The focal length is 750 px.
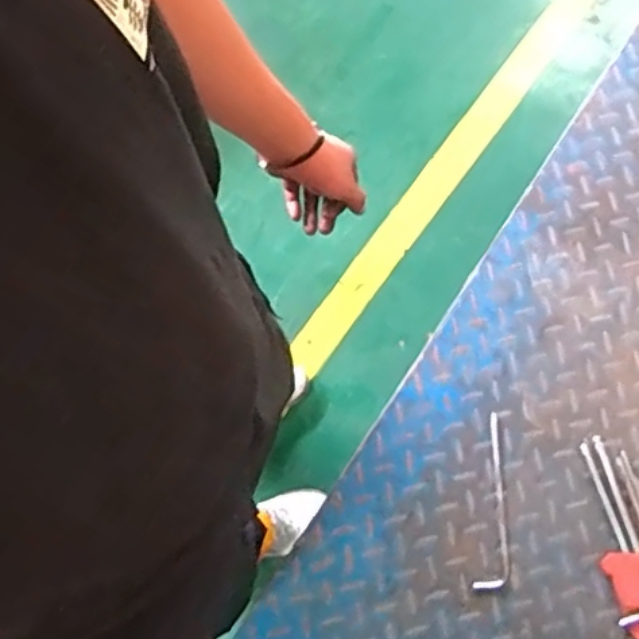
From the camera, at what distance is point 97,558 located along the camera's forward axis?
0.317 m

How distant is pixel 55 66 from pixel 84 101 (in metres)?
0.014

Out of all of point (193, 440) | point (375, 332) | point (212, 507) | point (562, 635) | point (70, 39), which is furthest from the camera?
point (375, 332)

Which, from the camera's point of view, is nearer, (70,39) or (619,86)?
(70,39)

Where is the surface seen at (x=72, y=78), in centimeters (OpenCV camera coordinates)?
(-7.6, -7.4, 23.3)

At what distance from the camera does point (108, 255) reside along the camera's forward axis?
0.854ft

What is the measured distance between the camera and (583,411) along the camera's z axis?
0.832 m

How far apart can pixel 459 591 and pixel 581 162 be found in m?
0.535

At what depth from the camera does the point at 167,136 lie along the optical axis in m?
0.297

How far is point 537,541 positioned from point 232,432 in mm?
515

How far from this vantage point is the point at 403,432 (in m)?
0.828

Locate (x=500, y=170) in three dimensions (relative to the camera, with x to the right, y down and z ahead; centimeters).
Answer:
(41.9, -34.4, 172.9)

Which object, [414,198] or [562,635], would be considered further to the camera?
[414,198]

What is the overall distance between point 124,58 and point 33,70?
0.052 m

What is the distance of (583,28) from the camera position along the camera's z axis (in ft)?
6.134

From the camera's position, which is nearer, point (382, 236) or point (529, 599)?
point (529, 599)

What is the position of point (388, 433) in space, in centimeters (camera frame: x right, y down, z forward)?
(7.7, 12.6, 82.8)

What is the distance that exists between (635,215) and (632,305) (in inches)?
4.53

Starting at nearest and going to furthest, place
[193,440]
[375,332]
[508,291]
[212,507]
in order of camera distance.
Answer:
1. [193,440]
2. [212,507]
3. [508,291]
4. [375,332]

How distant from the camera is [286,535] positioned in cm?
142.9

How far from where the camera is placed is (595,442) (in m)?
0.819

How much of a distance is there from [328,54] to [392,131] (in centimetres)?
25.2

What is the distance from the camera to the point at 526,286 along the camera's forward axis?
35.05 inches
